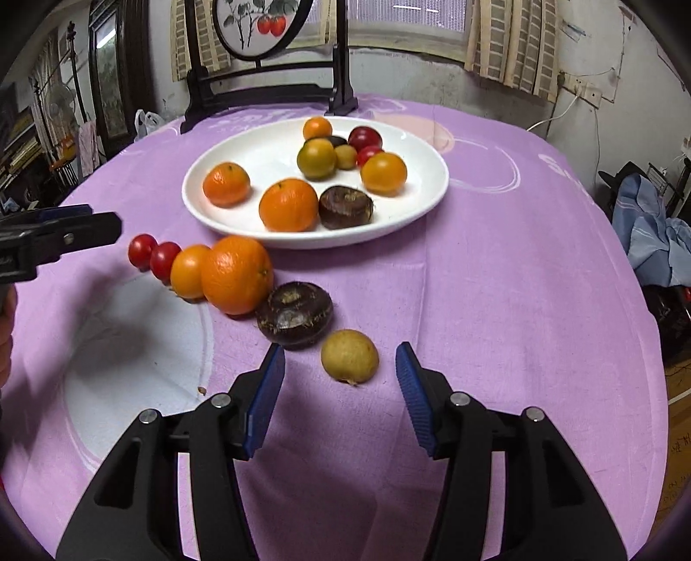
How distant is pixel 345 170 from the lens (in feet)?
0.86

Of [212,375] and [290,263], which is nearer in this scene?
[212,375]

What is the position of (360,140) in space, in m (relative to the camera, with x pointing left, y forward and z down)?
(-0.020, 0.255, -0.151)

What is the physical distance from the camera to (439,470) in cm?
9.8

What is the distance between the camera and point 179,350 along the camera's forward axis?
5.56 inches

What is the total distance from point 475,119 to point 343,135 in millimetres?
299

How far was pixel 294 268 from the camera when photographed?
183 mm

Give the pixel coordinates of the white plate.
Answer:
[207,215]

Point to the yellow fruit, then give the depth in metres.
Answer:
[350, 355], 0.121 metres

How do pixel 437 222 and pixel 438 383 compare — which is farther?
pixel 437 222

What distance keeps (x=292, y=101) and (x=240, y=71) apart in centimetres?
13.8

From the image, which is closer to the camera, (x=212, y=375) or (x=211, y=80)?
(x=212, y=375)

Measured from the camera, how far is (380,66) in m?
0.77

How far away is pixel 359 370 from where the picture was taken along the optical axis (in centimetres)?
12.1

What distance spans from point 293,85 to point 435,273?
1.490 ft

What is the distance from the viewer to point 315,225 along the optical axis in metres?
0.20

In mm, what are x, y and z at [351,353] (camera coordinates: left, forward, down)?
(-4, 122, 33)

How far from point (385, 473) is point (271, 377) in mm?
71

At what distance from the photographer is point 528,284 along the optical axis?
0.16m
